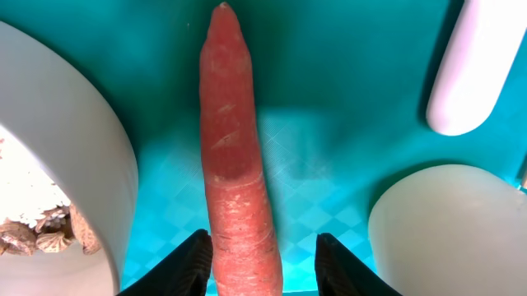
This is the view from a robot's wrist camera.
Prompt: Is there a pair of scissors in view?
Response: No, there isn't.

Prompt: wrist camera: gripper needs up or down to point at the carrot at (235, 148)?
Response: up

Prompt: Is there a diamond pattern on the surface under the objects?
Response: Yes, the surface has a diamond pattern.

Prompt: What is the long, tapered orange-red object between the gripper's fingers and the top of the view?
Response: It looks like a carrot.

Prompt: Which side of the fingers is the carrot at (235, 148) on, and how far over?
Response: 0.3 inches to the left

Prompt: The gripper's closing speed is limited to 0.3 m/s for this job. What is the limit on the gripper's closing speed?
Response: The closing speed is limited to 0.3 m/s.

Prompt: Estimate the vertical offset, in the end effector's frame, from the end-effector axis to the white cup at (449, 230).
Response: 0.3 inches up

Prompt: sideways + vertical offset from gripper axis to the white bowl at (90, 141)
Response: 1.8 inches to the left, 1.7 inches up

